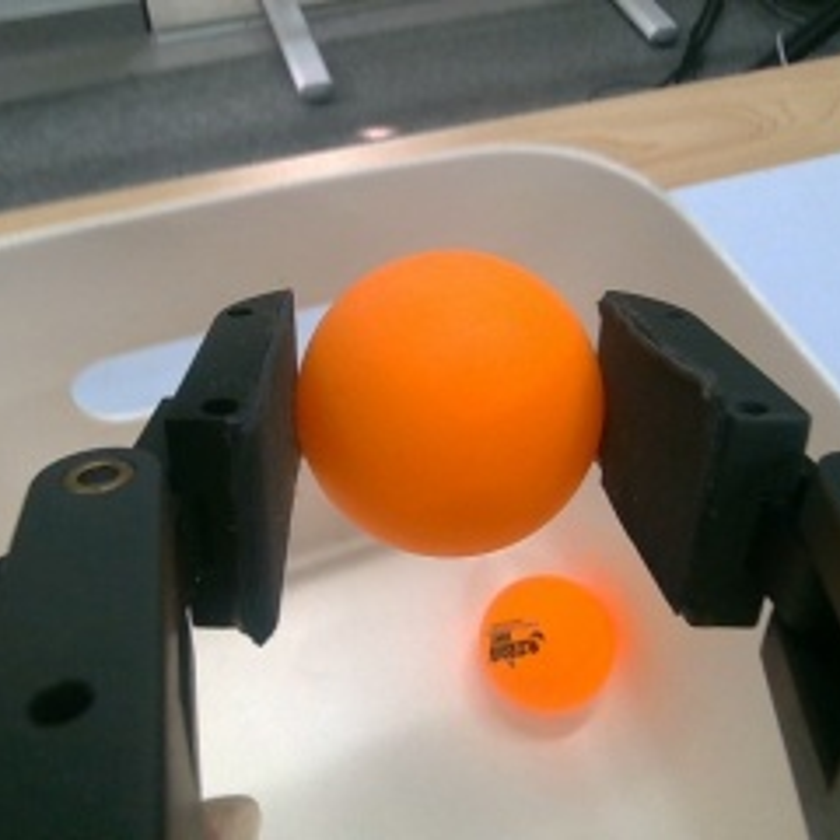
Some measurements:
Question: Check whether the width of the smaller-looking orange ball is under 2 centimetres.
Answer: nope

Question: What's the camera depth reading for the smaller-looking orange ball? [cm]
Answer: 22.4 centimetres

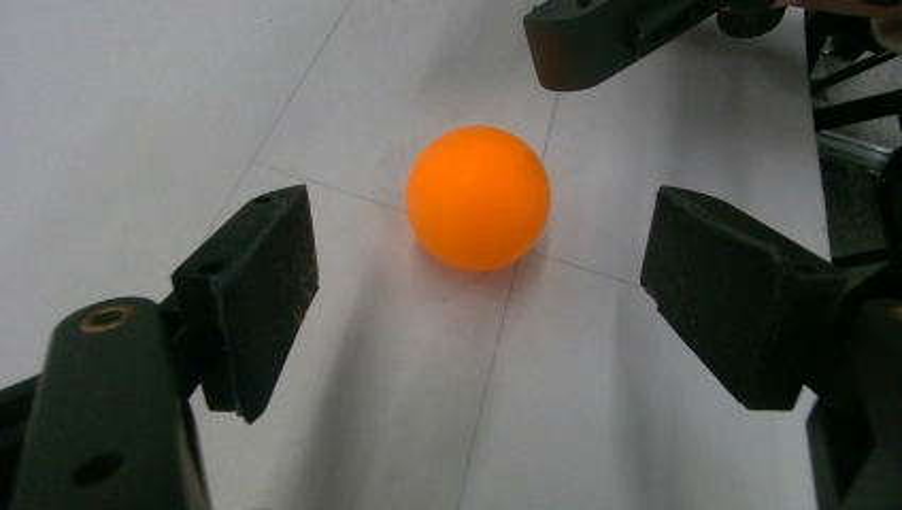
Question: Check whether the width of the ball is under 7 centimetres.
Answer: yep

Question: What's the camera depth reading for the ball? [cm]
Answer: 11.4 centimetres

